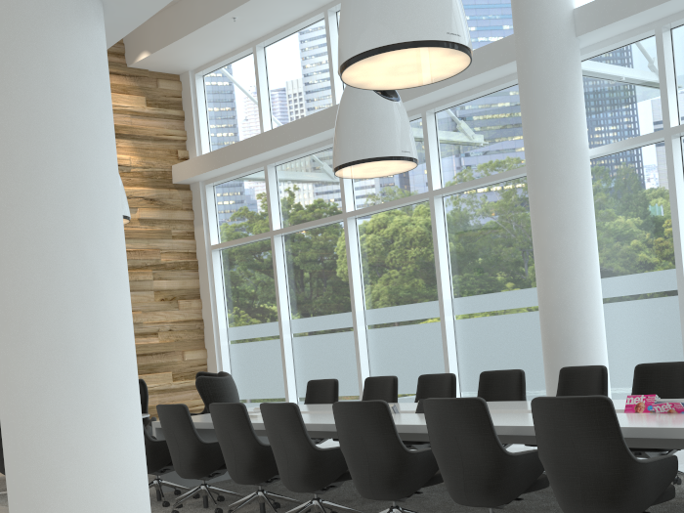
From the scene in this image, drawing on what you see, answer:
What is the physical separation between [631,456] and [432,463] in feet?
5.08

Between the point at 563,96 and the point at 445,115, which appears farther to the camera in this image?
the point at 445,115

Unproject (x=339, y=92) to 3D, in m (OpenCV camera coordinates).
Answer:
(-0.04, -2.31, 12.69)

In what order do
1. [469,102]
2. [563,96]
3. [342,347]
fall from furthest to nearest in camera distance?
1. [342,347]
2. [469,102]
3. [563,96]

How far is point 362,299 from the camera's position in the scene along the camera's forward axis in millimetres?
12434

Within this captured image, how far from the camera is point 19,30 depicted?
12.9ft

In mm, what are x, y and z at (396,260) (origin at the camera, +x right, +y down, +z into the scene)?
(742, 60, 12000)

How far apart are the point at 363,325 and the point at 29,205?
8.77 metres

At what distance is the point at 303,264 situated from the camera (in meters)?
13.3

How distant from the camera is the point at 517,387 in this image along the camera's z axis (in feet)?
25.4

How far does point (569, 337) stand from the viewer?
355 inches

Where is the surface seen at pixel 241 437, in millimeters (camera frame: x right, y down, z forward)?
(-772, 1390, 6560)

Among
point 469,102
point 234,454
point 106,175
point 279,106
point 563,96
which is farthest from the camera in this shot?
point 279,106

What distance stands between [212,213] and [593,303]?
749cm

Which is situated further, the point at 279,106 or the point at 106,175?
the point at 279,106

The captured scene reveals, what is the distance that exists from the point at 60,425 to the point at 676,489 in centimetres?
478

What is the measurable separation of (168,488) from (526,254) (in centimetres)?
500

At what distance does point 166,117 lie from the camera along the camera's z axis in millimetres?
14731

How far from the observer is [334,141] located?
8965mm

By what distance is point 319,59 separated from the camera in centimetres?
1310

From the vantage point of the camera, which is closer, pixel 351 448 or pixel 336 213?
pixel 351 448

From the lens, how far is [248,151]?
43.8 ft

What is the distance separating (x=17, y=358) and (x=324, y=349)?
928 centimetres
